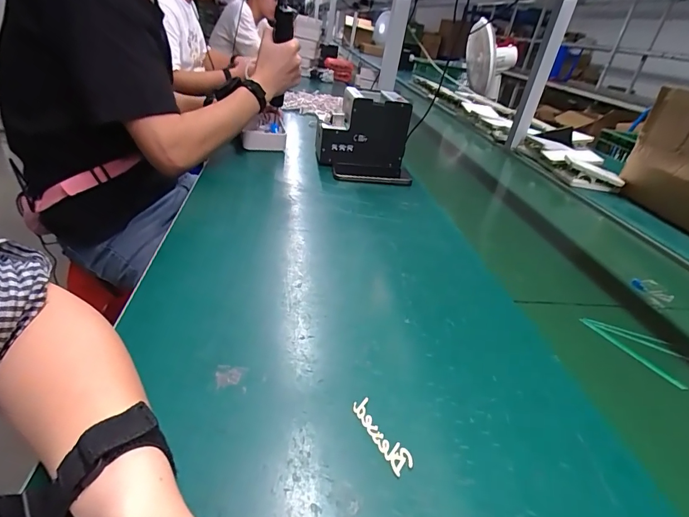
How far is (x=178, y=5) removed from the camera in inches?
58.50

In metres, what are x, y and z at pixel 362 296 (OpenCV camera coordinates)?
(0.021, 0.044, 0.450)

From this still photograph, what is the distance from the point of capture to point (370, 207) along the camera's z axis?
687 mm

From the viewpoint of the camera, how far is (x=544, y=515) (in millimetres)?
267

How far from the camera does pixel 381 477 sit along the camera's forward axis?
0.278 metres

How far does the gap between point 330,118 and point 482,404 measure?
0.682 meters

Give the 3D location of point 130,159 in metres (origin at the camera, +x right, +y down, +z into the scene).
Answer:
(-0.442, -0.205, 0.808)

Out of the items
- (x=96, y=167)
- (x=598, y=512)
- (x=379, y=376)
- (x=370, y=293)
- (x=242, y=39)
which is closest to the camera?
(x=598, y=512)

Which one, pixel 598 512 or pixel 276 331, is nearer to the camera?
pixel 598 512

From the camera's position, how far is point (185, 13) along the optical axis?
1532mm

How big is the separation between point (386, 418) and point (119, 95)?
0.635 m

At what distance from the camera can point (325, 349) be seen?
1.243ft

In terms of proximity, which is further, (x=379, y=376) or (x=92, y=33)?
(x=92, y=33)

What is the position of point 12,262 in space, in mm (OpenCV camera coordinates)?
(-234, 3, 277)

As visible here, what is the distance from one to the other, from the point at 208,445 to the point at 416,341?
216 mm

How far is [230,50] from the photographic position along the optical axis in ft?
7.493

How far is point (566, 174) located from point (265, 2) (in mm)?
1955

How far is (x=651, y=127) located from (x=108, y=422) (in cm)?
121.0

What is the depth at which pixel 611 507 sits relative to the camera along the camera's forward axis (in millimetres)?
277

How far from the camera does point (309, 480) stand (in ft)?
0.891

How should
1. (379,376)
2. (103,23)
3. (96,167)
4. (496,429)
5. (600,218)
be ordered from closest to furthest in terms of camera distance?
(496,429) → (379,376) → (103,23) → (96,167) → (600,218)

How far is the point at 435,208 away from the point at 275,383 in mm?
486

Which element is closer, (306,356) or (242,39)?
(306,356)
